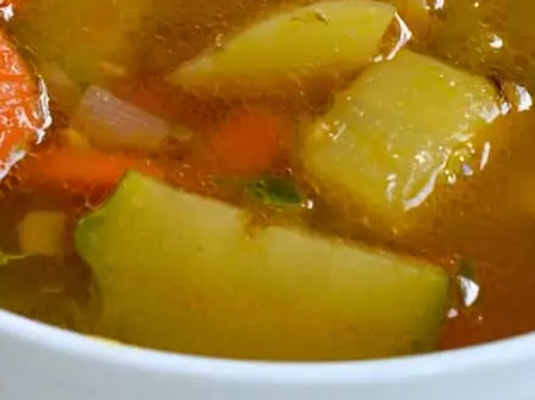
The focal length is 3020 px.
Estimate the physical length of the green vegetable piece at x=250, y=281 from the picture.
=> roughly 0.038 metres
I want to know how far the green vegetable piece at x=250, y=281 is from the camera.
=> roughly 0.308 metres
